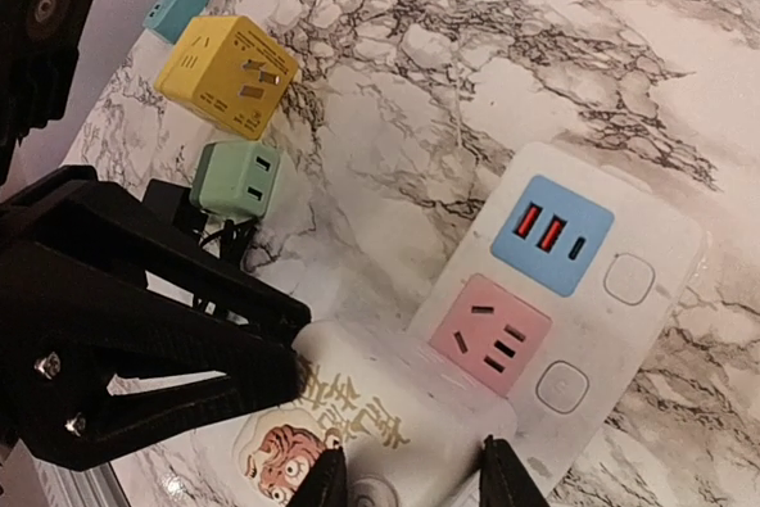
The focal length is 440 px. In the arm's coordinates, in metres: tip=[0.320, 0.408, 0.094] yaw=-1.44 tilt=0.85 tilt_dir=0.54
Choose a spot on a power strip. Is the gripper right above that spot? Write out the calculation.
Power strip: pixel (555, 297)
Where the gripper would land: (405, 467)
Error right in the image ≈ 0.032 m
Error up in the image ≈ 0.046 m
Image right, in the arm's axes = (cos(yaw), sin(yaw)) = (cos(-1.44), sin(-1.44)) = (0.130, -0.991)
Image up, in the arm's axes = (-sin(yaw), cos(yaw)) = (0.991, 0.130)
Move = error right × image right + error up × image up = 0.032 × (0.130, -0.991) + 0.046 × (0.991, 0.130) = (0.050, -0.026) m
New position = tip + move = (0.320, 0.408) + (0.050, -0.026) = (0.370, 0.382) m
Distance to move = √(0.050² + (-0.026)²) = 0.056 m
Lined up (within 0.02 m)? 0.056 ≥ 0.02, so no
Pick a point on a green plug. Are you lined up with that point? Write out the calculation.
Green plug: pixel (233, 188)
Where the gripper would land: (405, 467)
Error right in the image ≈ -0.125 m
Error up in the image ≈ 0.120 m
Image right, in the arm's axes = (cos(yaw), sin(yaw)) = (cos(-1.44), sin(-1.44)) = (0.130, -0.991)
Image up, in the arm's axes = (-sin(yaw), cos(yaw)) = (0.991, 0.130)
Move = error right × image right + error up × image up = -0.125 × (0.130, -0.991) + 0.120 × (0.991, 0.130) = (0.103, 0.139) m
New position = tip + move = (0.320, 0.408) + (0.103, 0.139) = (0.423, 0.547) m
Distance to move = √(0.103² + 0.139²) = 0.173 m
Lined up (within 0.02 m)? 0.173 ≥ 0.02, so no
